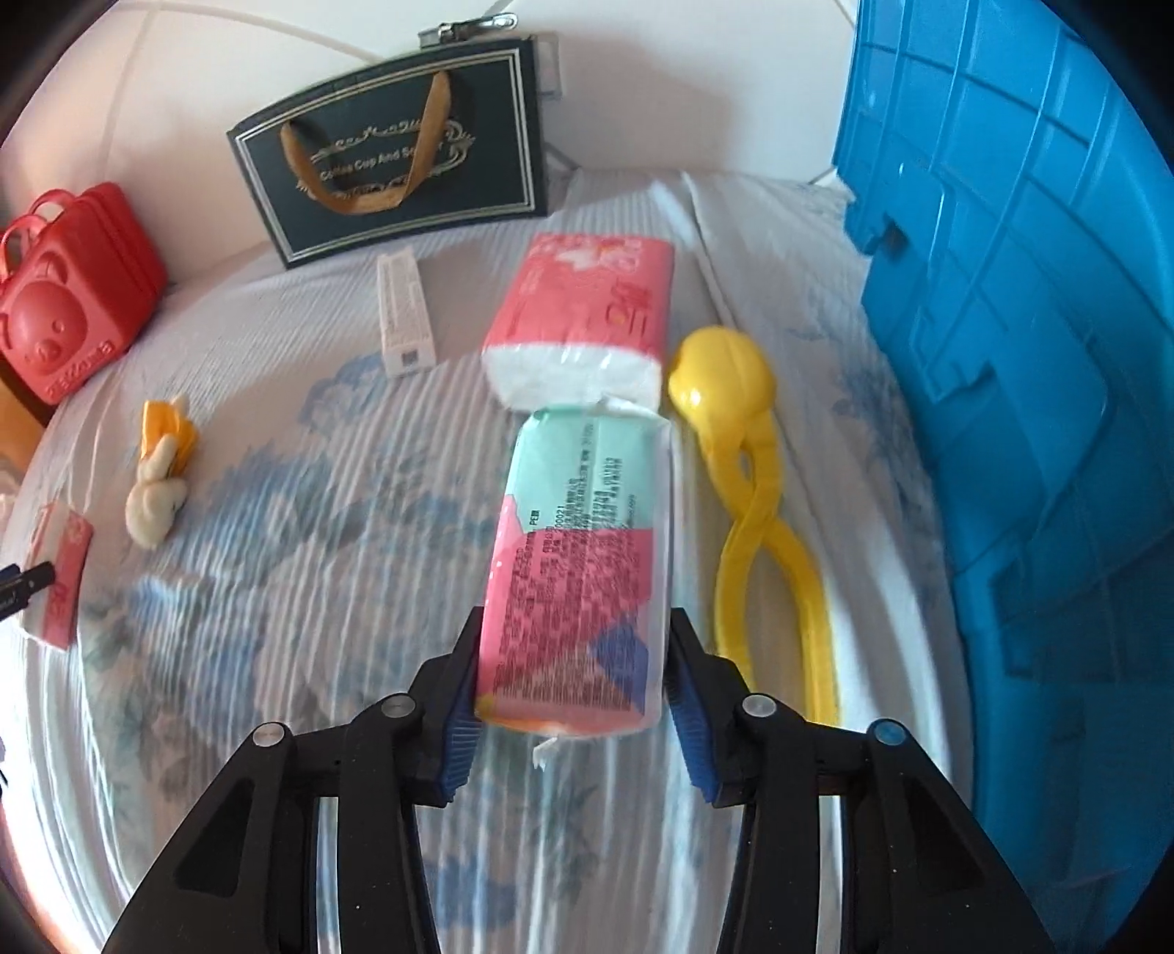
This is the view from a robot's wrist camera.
Q: Let's figure out how wide the green-and-pink tissue pack is. Use cm. Round it.
A: 4cm
Q: Give me the direct distance from the black gift bag at (396, 161) to the green-and-pink tissue pack at (587, 529). Use cm. Round it.
A: 38cm
Q: what depth is the slim white box at
Use cm. Round it.
A: 26cm
